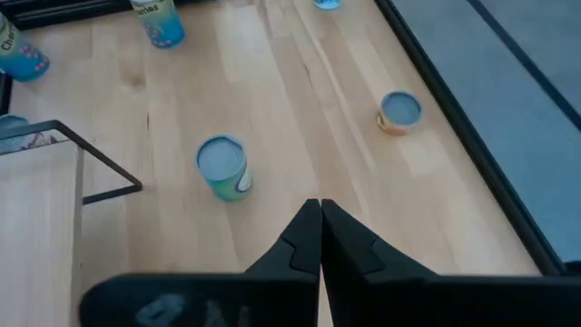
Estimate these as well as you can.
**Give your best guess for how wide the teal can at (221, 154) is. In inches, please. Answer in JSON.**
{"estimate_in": 2.3}

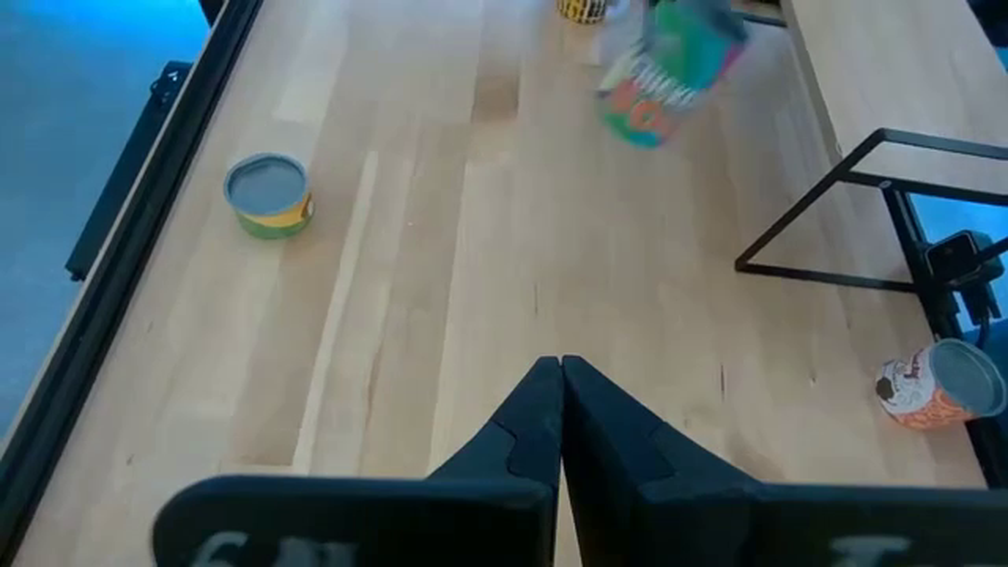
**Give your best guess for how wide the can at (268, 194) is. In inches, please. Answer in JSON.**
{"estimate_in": 2.3}

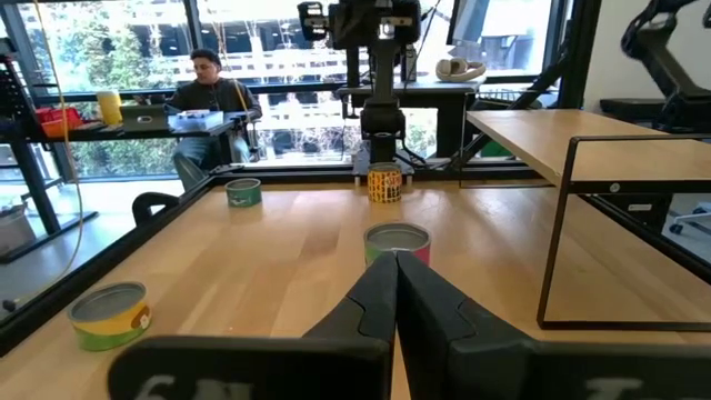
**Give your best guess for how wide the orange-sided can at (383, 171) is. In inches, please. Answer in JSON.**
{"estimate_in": 2.4}

